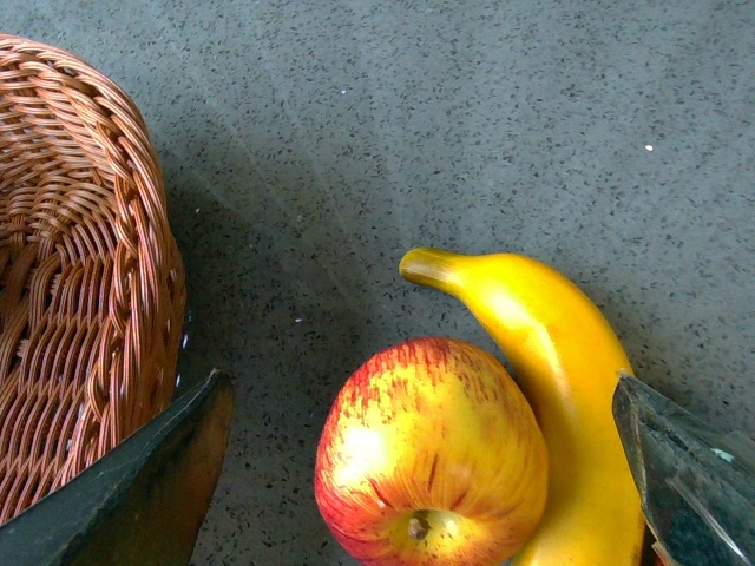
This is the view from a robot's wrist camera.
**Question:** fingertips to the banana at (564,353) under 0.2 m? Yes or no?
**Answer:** yes

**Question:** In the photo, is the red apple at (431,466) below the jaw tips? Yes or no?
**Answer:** yes

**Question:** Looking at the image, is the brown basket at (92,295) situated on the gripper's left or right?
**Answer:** left

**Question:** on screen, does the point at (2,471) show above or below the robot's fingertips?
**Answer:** below

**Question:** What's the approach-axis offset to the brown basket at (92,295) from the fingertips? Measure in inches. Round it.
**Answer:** about 4 in

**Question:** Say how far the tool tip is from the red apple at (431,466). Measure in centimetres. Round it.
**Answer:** about 3 cm

